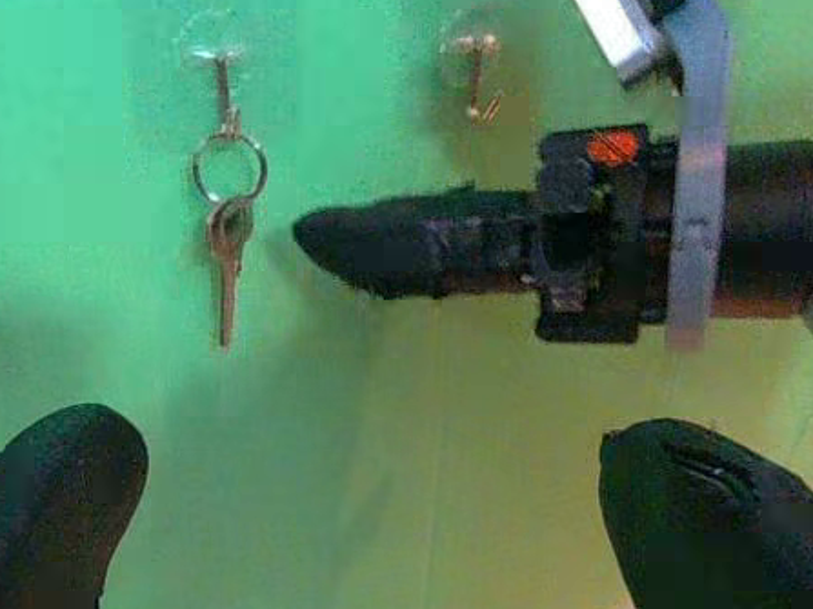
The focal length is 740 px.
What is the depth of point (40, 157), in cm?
22.1
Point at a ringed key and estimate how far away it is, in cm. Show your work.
Pixel: (230, 222)
Endpoints: (230, 197), (230, 339)
Apparent size = 339 - 197 = 142 px
True size: about 5.1 cm
Depth = focal length * true size / apparent size = 740 * 5.1 / 142 = 26.6 cm
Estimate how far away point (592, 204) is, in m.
0.18
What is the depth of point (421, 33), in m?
0.24
